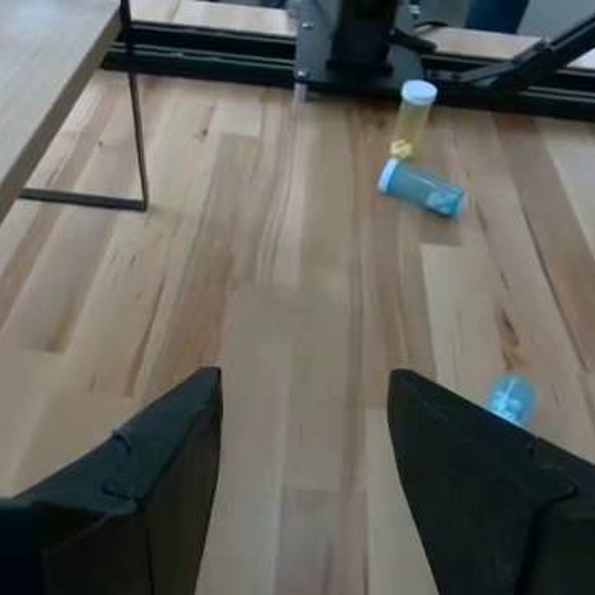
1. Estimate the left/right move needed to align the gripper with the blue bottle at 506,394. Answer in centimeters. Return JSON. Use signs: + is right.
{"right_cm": 12.3}
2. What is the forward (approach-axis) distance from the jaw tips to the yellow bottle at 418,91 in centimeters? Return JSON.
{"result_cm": 35.8}
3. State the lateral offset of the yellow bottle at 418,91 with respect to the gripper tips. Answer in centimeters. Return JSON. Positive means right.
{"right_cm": 10.9}
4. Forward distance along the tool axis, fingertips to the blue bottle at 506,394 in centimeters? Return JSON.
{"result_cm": 16.6}
